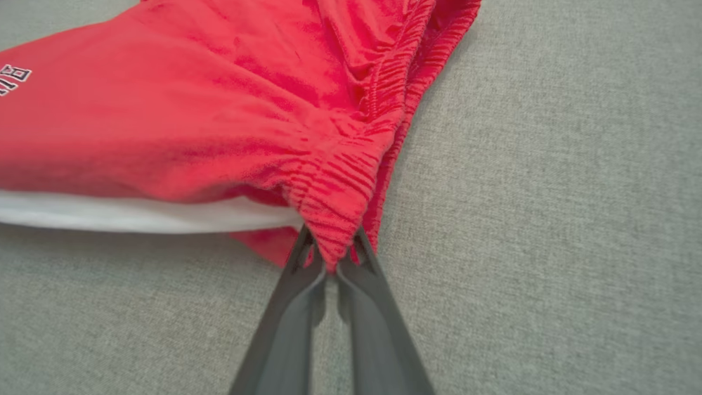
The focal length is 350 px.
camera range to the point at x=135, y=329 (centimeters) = 13.5
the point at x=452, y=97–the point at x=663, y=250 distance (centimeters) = 10.2
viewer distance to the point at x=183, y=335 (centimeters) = 13.2
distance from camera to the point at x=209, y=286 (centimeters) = 13.9
